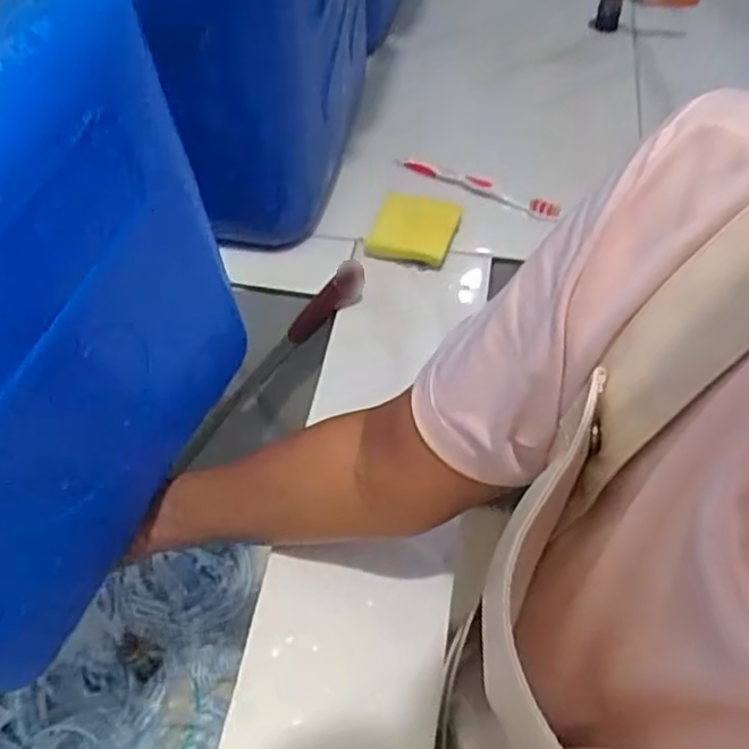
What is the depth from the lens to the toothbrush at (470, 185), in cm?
75.2
